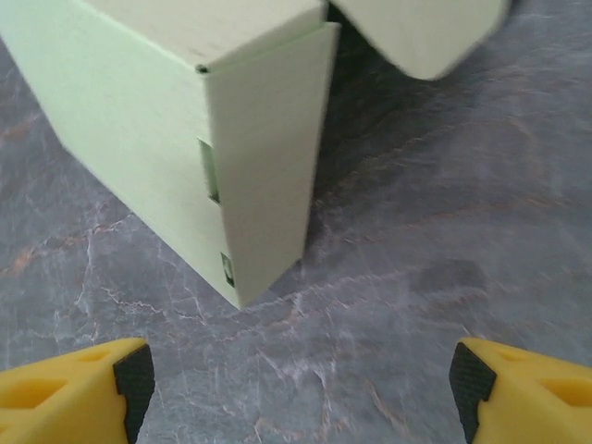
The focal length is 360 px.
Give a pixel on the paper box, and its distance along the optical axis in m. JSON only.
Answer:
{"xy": [203, 139], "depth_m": 0.083}

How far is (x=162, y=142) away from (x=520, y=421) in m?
0.10

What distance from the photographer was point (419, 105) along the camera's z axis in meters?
0.16

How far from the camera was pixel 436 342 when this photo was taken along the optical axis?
5.55 inches

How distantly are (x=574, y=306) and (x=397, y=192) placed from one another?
76 mm

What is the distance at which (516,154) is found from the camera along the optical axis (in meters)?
0.14

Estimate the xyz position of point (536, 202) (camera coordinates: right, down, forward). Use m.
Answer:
(0.091, -0.006, 0.138)

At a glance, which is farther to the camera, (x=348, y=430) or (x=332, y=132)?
(x=332, y=132)

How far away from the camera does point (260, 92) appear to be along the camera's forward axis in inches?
3.30

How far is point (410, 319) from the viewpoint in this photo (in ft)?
0.48

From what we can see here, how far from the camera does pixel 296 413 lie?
6.10 inches

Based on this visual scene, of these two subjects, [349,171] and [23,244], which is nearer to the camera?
[349,171]

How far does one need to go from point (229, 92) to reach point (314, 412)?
134mm

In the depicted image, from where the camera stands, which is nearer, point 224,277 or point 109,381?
point 109,381

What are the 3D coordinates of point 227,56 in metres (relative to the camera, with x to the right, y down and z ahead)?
(-0.015, -0.033, 0.073)

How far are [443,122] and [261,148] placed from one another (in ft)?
0.32

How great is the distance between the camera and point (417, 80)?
0.536ft

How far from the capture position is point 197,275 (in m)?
0.19
